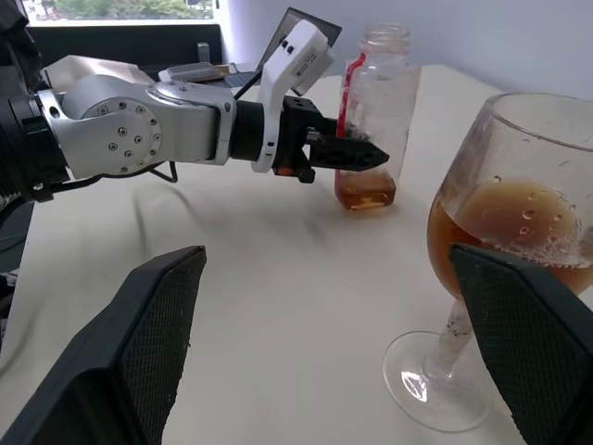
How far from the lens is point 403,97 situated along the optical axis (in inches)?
12.13

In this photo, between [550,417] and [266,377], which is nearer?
[550,417]

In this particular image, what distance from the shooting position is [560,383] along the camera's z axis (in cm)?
6.3

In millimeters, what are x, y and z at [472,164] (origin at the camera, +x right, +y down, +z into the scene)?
(75, -24, 150)

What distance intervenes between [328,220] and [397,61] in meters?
0.145

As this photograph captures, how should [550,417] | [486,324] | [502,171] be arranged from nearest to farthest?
[550,417] → [486,324] → [502,171]

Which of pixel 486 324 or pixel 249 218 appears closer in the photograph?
pixel 486 324

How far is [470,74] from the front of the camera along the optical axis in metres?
0.724

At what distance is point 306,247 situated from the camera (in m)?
0.310

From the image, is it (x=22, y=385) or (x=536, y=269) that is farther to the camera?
(x=22, y=385)

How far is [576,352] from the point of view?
59 mm

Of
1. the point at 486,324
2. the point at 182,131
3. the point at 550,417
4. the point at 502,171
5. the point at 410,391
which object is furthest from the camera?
the point at 182,131

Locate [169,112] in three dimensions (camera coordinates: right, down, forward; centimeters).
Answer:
(-8.7, -7.9, 25.9)

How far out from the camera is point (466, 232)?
0.154m

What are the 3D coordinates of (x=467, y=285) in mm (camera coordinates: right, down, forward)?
(47, 16, 96)

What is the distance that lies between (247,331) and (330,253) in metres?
0.099

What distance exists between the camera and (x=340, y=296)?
0.270 m

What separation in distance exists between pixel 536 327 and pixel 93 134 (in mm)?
257

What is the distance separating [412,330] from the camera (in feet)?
0.805

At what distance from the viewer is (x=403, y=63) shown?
29.6 cm

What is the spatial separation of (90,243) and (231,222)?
0.396 feet

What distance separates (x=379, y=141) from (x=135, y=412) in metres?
0.304

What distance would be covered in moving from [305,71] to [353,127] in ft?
0.226
